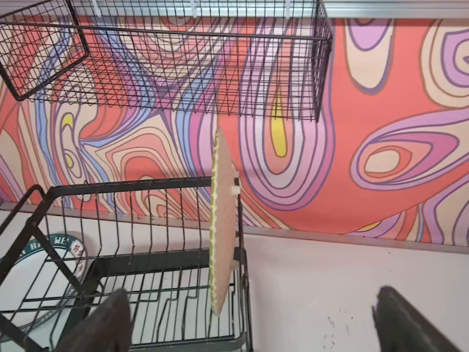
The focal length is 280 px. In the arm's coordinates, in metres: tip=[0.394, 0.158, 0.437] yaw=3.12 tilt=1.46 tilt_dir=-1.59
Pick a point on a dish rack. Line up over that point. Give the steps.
Dish rack: at (227, 51)
Spot straight below the gripper: below the image
Gap right in the image ≈ -0.032 m
Gap up in the image ≈ 0.424 m
Image right, in the arm's axes = (cos(yaw), sin(yaw)) = (cos(3.12), sin(3.12)) = (-1.000, 0.022)
Image up, in the arm's axes = (-sin(yaw), cos(yaw)) = (-0.022, -1.000)
Move = gap right · image right + gap up · image up = -0.032 · (-1.000, 0.022) + 0.424 · (-0.022, -1.000) = (0.023, -0.425) m
Goal = tip + move = (0.394, 0.158) + (0.023, -0.425) = (0.417, -0.267) m
Distance to move = √(0.023² + (-0.425)²) = 0.426 m
Already lined up (within 0.02 m)? 0.426 ≥ 0.02, so no
